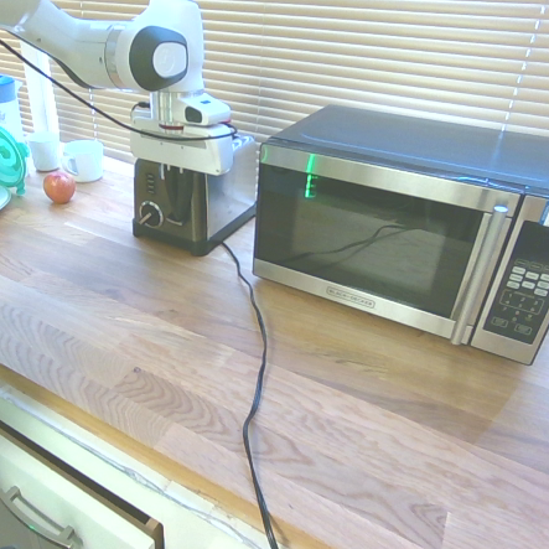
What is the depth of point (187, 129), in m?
0.761
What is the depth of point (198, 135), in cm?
76.6
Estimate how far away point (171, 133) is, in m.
0.802
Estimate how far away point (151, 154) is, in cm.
84.2
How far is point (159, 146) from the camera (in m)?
0.826
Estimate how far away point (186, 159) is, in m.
0.798
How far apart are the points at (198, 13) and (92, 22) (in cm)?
15.3
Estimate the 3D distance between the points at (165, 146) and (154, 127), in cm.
3.8
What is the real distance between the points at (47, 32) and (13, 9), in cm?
15.8
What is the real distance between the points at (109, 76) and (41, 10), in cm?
11.3
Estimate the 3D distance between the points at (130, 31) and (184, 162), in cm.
22.4
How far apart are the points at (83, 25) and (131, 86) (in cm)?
11.5
